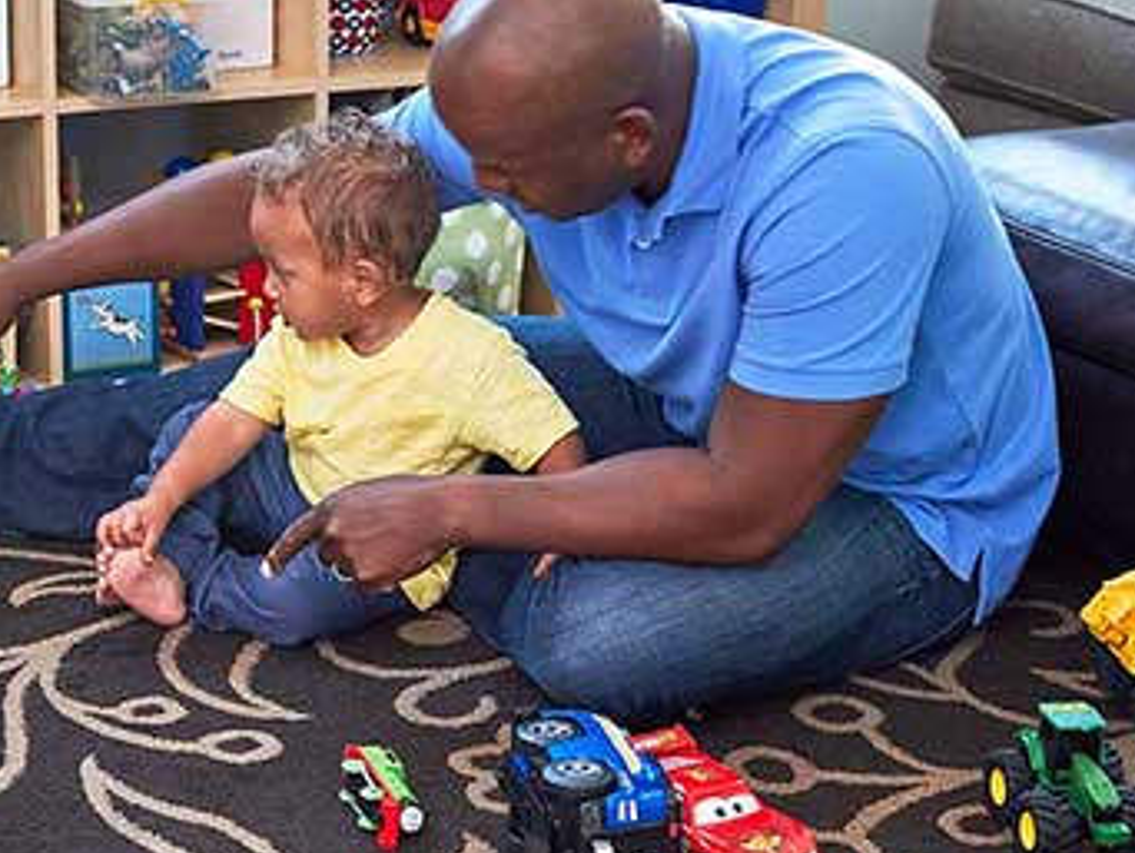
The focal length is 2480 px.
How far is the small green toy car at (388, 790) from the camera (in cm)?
211.5
